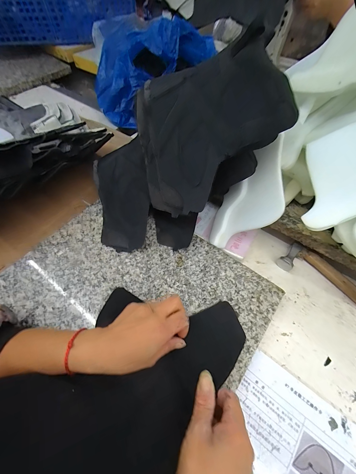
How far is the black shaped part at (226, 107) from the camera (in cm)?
29.0
